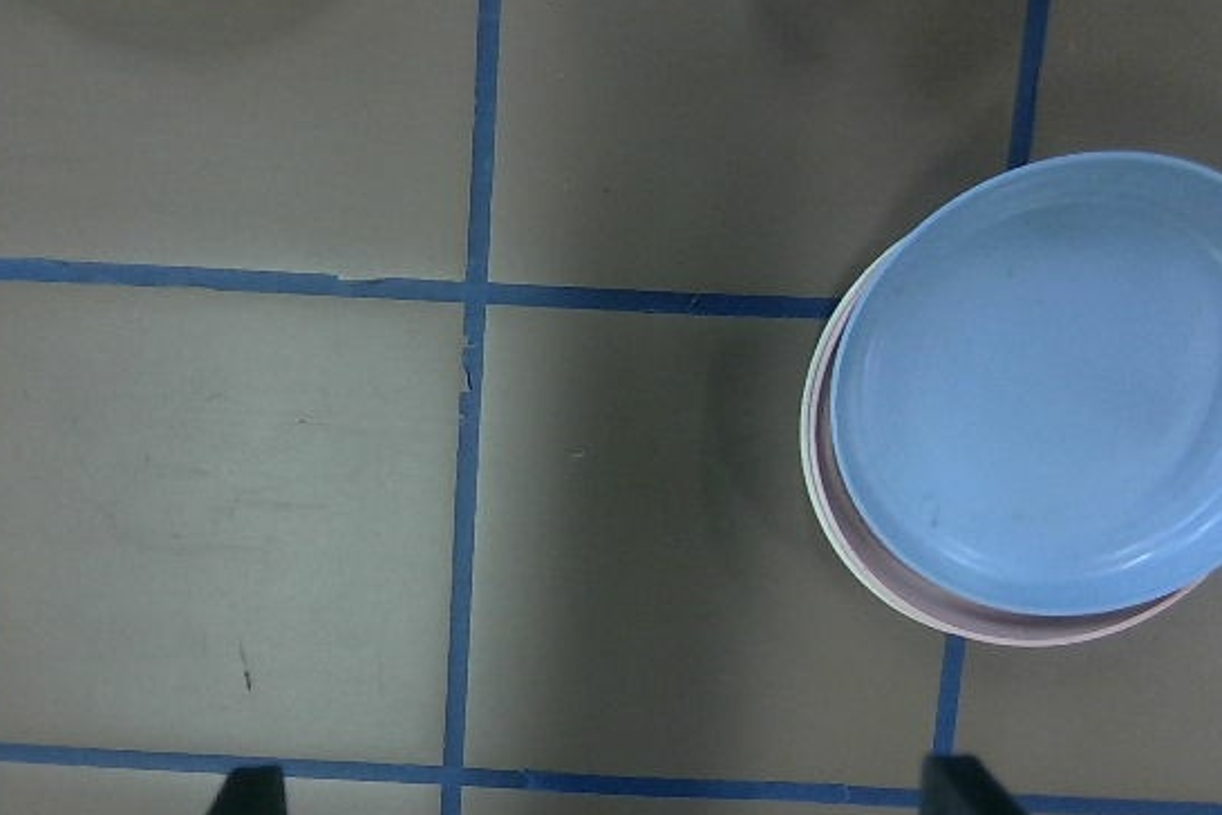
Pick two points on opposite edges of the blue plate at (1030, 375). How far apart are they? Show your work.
Actual size ≈ 20.2 cm
Edges: (1028, 166), (1028, 612)
Size in the image = 612 - 166 = 446 px
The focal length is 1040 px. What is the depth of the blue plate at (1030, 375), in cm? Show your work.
Distance from the camera = focal length · actual size / size in the image = 1040 · 20.2 / 446 = 47.1 cm
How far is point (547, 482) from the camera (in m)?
0.493
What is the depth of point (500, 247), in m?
0.477
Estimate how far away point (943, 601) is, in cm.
48.3
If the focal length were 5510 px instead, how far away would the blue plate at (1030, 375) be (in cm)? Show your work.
Distance from the camera = focal length · actual size / size in the image = 5510 · 20.2 / 446 = 249.6 cm
